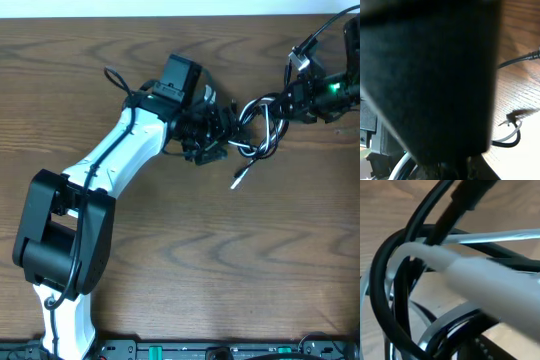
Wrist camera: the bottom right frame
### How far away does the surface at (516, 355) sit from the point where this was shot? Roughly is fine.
About 905 millimetres

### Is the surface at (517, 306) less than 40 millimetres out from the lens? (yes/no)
No

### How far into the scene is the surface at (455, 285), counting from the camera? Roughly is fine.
About 74 millimetres

